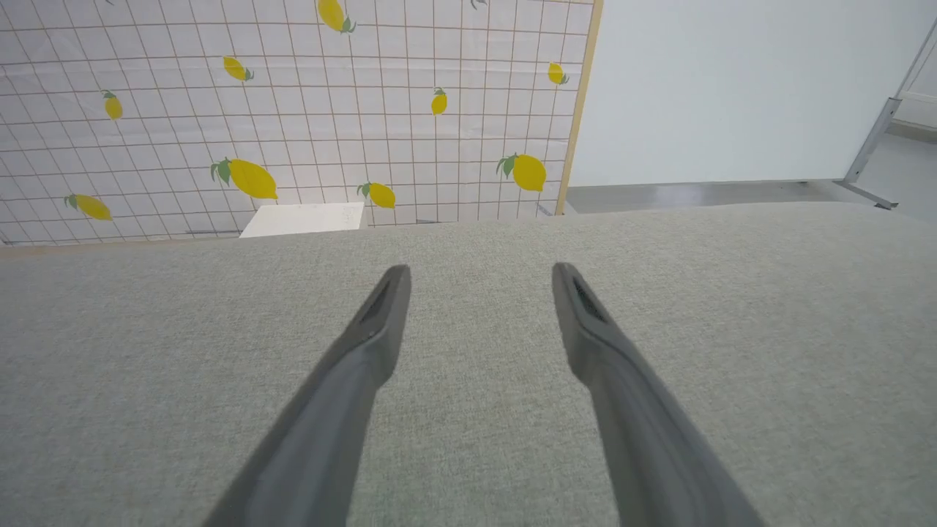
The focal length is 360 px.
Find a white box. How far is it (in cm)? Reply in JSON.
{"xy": [304, 218], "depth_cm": 74.8}
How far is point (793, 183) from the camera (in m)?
1.195
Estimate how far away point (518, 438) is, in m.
0.153
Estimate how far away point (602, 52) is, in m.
0.839
